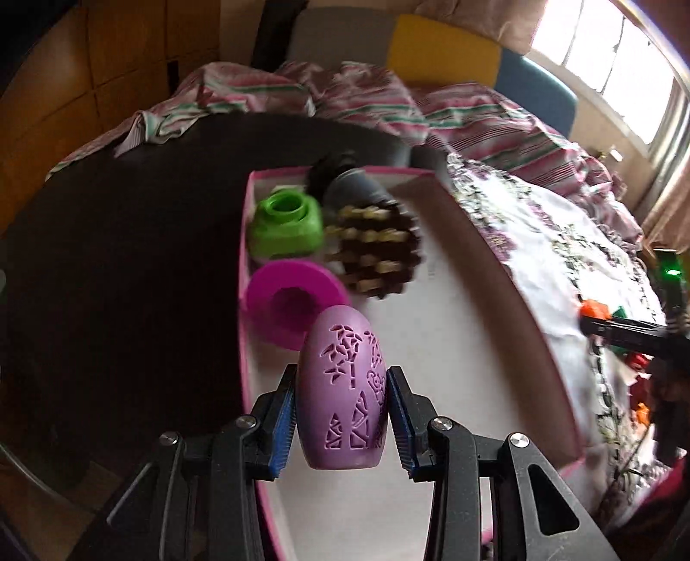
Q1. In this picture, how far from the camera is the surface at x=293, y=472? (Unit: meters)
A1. 0.118

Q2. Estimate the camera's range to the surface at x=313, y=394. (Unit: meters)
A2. 0.096

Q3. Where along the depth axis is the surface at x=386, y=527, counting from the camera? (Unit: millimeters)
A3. 104

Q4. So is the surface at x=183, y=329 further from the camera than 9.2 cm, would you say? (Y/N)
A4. Y

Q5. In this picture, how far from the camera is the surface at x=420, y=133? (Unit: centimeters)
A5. 50.6

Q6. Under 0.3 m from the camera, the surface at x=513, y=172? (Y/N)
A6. N

